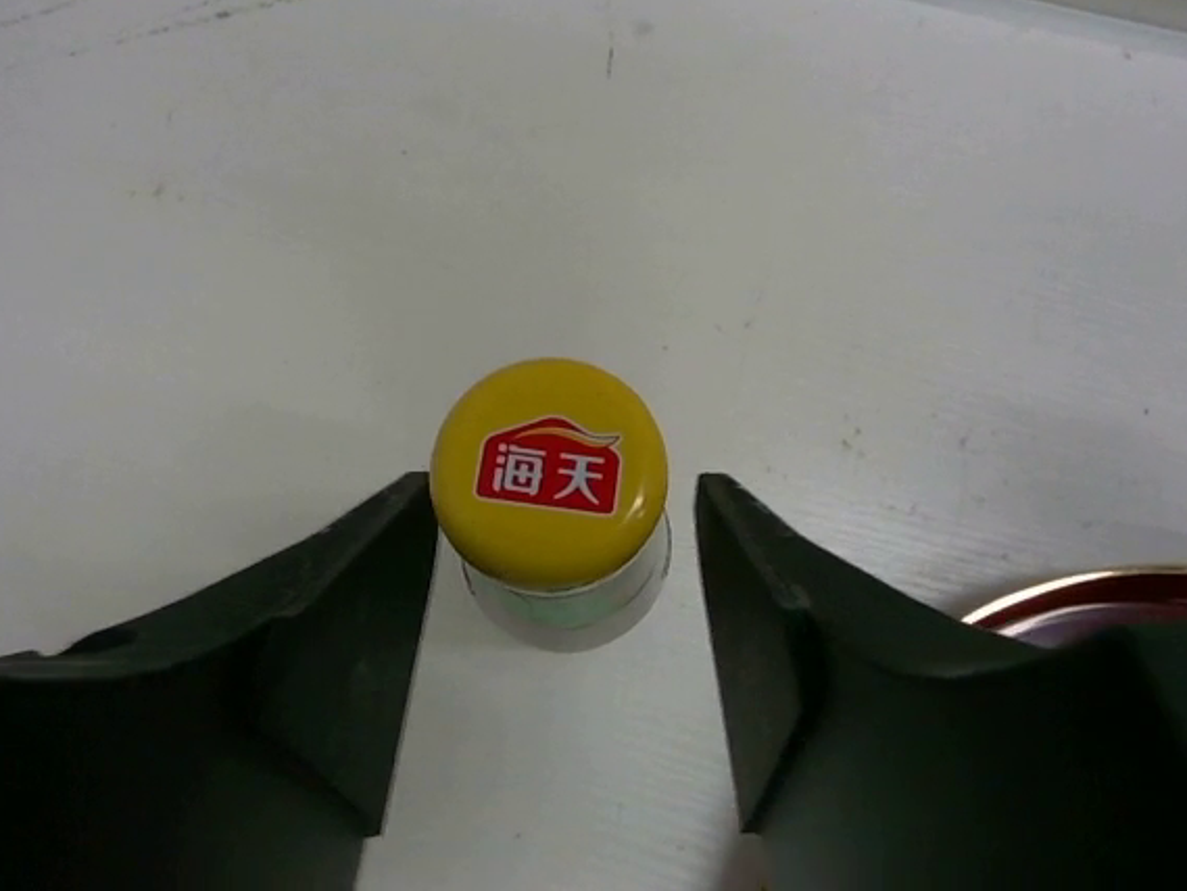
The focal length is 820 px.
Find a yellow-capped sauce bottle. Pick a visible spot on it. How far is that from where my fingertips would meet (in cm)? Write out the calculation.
Where the fingertips would meet: pixel (563, 492), depth ≈ 14.9 cm
Yellow-capped sauce bottle: pixel (547, 472), depth ≈ 11.1 cm
Ahead = object depth - fingertip depth = 11.1 - 14.9 = -3.8 cm
Right of the fingertips ≈ -0.1 cm
Down from the fingertips ≈ -0.7 cm
Distance = √(ahead² + right² + down²) = √((-3.8)² + (-0.1)² + (-0.7)²) = 3.9 cm
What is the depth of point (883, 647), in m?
0.068
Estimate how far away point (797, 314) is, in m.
0.320
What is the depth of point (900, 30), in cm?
35.8
